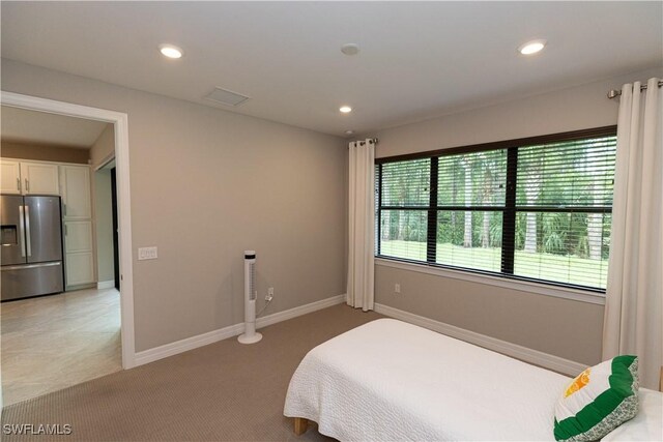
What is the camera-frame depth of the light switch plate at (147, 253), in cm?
291.8
